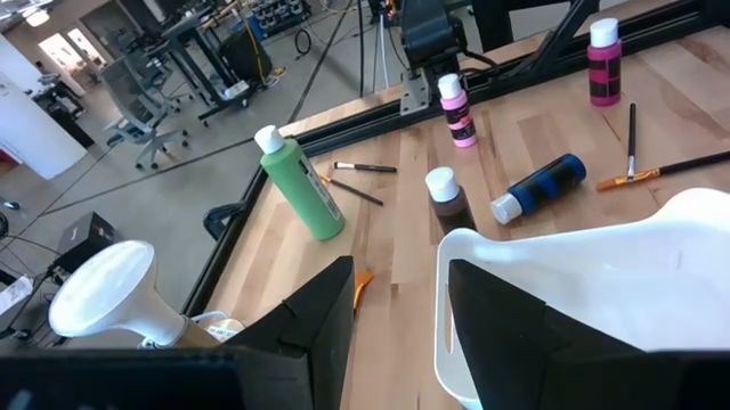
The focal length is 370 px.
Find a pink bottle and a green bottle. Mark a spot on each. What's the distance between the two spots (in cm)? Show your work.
Pink bottle: at (605, 49), depth ≈ 41.9 cm
Green bottle: at (285, 163), depth ≈ 42.2 cm
Offset across the image ≈ 38.8 cm
Depth offset = 42.2 − 41.9 = 0.3 cm
Total distance = √(offset across the image² + depth offset²) = √(38.8² + 0.3²) = 38.8 cm
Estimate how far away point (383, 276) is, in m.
0.41
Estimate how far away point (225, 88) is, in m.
3.98
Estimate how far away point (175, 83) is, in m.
4.68
